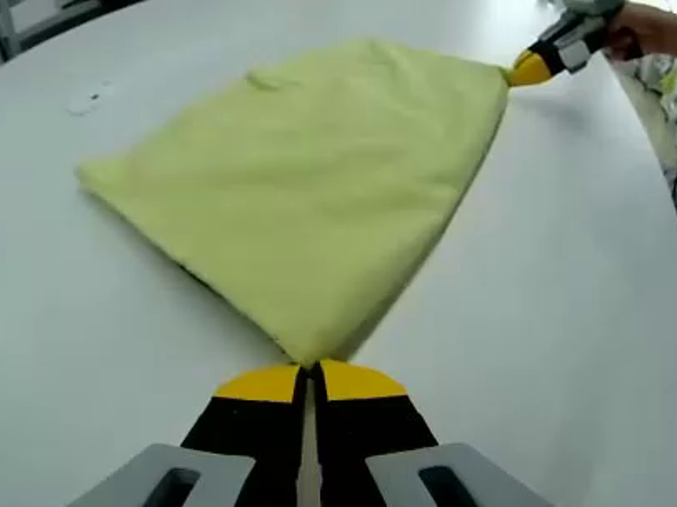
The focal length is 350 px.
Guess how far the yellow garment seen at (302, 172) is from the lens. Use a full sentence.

The camera sees the yellow garment seen at (302, 172) at a depth of 19.9 cm.

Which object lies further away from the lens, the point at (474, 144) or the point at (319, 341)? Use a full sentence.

Of the point at (474, 144) and the point at (319, 341), the camera is farther from the point at (474, 144).

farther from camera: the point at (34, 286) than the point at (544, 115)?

nope

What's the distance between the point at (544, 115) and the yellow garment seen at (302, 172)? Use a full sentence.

The distance from the point at (544, 115) to the yellow garment seen at (302, 172) is 27.1 cm.

